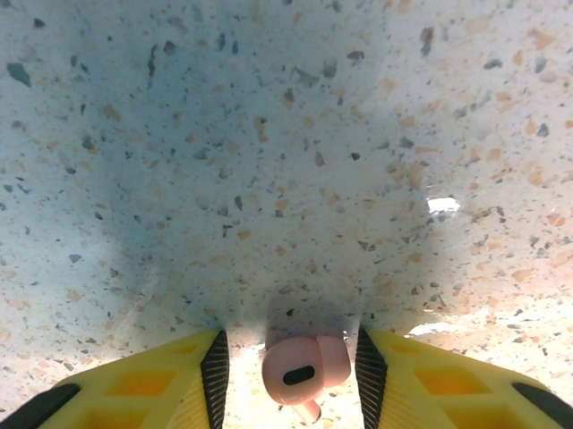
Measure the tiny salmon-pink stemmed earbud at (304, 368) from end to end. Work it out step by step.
Physical size: about 1.9 cm
Endpoints: (280, 403), (327, 336)
Size in pixels = sqrt((327 - 280)^2 + (403 - 336)^2) = 82 px
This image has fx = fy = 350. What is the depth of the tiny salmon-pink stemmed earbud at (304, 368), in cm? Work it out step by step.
Depth = focal length * physical size / size in pixels = 350 * 1.9 / 82 = 8.1 cm
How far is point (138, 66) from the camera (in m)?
0.06
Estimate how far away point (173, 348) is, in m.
0.08
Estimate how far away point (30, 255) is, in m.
0.08
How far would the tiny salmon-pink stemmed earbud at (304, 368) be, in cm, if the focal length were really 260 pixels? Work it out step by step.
Depth = focal length * physical size / size in pixels = 260 * 1.9 / 82 = 6.0 cm
